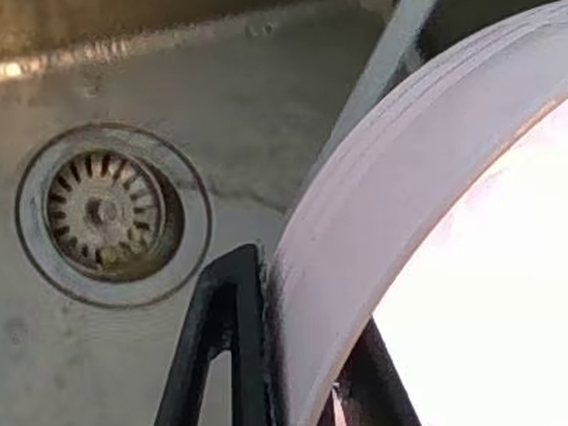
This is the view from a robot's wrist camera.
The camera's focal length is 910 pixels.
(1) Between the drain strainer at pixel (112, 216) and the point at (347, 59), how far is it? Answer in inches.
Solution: 7.7 in.
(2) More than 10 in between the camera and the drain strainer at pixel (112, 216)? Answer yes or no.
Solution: Yes.
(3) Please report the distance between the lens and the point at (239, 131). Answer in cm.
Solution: 58.0 cm.
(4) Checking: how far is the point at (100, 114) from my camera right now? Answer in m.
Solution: 0.556 m.
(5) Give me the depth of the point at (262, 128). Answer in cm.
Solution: 58.6 cm.
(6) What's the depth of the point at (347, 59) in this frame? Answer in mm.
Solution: 623 mm.
